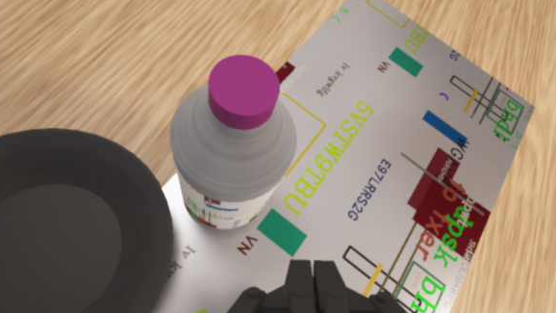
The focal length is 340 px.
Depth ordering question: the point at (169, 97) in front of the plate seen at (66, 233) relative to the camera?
no
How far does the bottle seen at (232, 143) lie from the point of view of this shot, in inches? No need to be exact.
6 inches
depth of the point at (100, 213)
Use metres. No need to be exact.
0.26 metres
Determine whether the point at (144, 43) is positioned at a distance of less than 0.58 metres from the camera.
yes
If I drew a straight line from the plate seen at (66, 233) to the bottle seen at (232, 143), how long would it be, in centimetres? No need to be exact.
17 centimetres
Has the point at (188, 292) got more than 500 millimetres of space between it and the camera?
no
